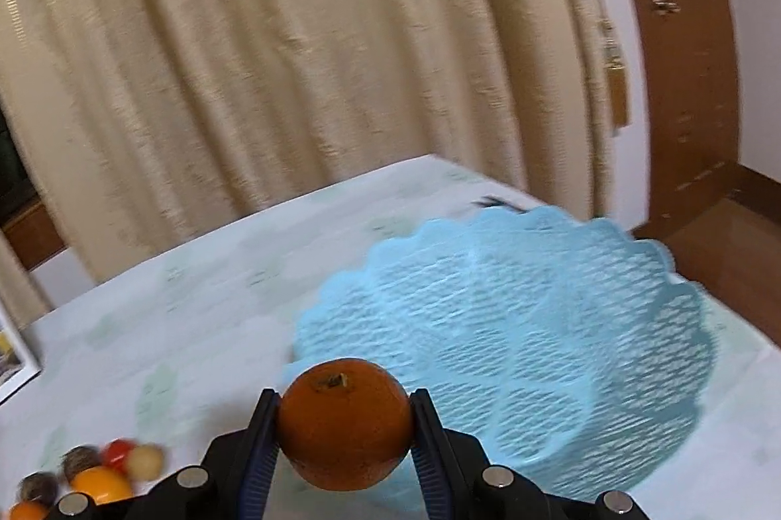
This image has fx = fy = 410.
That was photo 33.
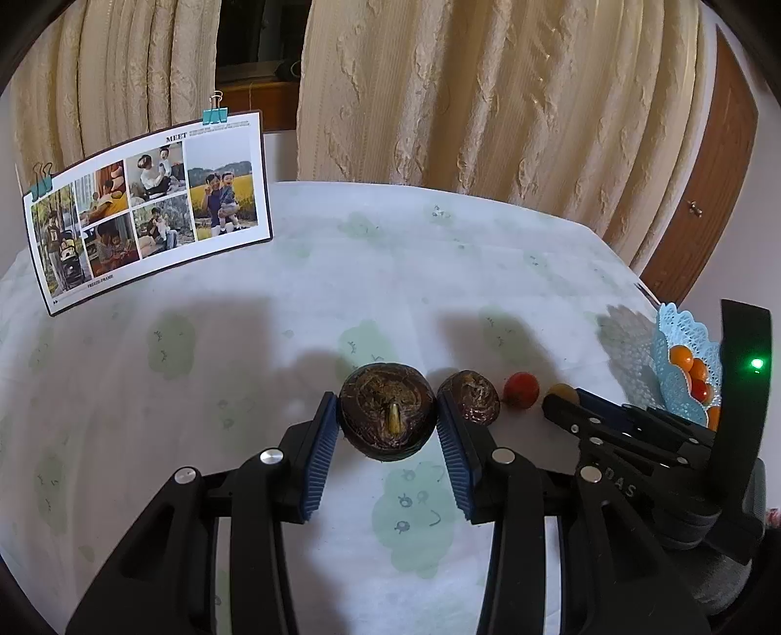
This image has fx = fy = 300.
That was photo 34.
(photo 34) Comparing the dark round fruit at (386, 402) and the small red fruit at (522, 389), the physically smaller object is the small red fruit.
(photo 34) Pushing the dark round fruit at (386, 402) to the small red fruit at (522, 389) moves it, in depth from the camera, farther
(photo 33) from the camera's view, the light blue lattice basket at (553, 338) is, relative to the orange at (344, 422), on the right.
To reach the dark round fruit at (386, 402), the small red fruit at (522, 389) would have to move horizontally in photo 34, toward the left.
